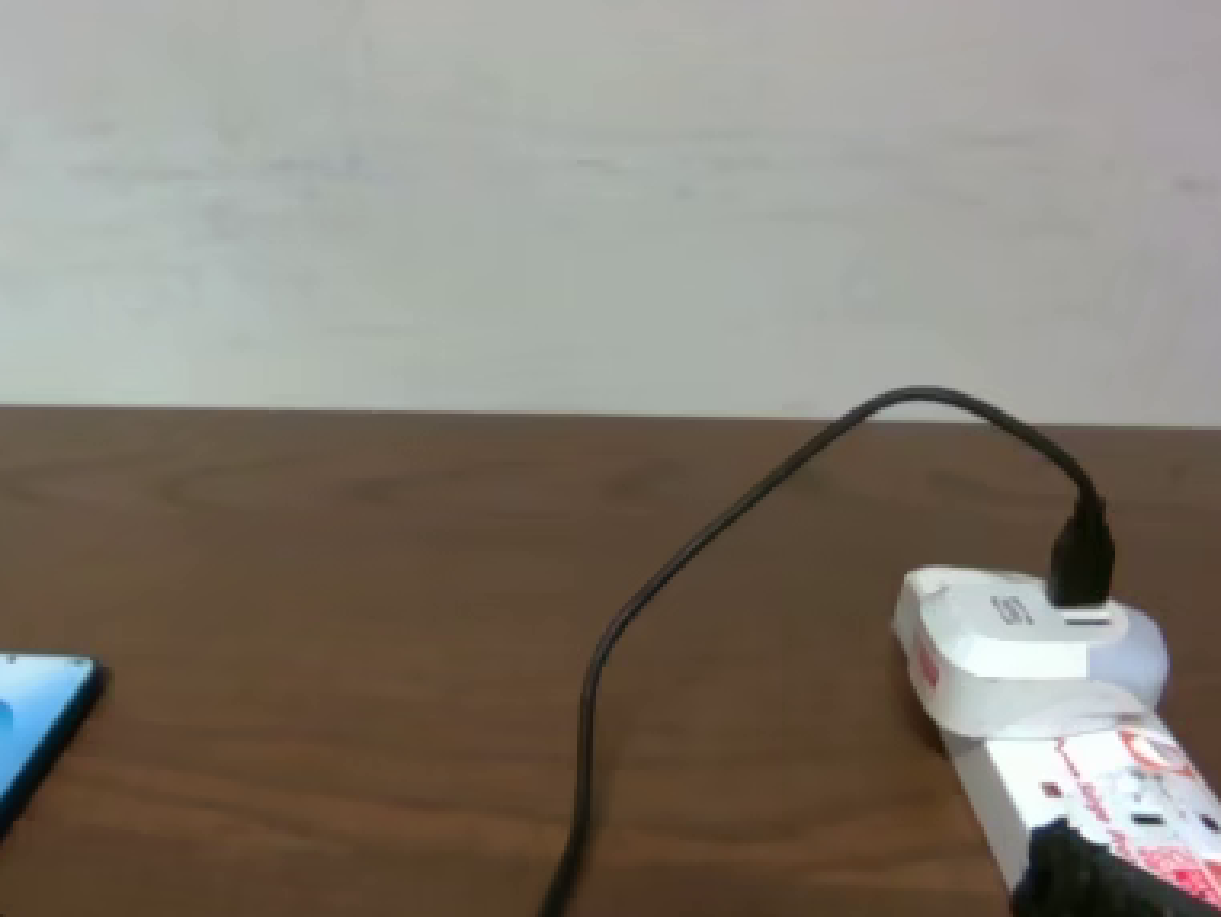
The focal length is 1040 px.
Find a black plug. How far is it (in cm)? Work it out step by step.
Position in the image: (1084, 549)
Endpoints: (1076, 603), (1091, 495)
Apparent size = sqrt((1091 - 1076)^2 + (603 - 495)^2) = 109 px
Real size: about 3.4 cm
Depth = focal length * real size / apparent size = 1040 * 3.4 / 109 = 32.4 cm
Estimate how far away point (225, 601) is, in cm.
45.4
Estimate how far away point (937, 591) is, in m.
0.358
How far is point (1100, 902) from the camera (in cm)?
8.2
